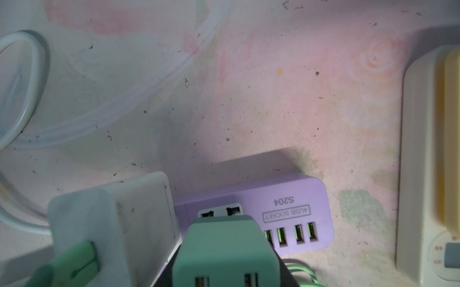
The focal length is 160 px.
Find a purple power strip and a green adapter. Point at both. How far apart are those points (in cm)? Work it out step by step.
Purple power strip: pixel (285, 201), depth: about 11.6 cm
Green adapter: pixel (226, 254), depth: about 6.2 cm
Gap in the image plane: about 4.3 cm
Depth gap = 11.6 - 6.2 = 5.4 cm
Total distance = sqrt(gap in the image plane^2 + depth gap^2) = sqrt(4.3^2 + 5.4^2) = 6.9 cm
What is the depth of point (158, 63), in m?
0.15
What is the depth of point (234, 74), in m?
0.14
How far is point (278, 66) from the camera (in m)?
0.14
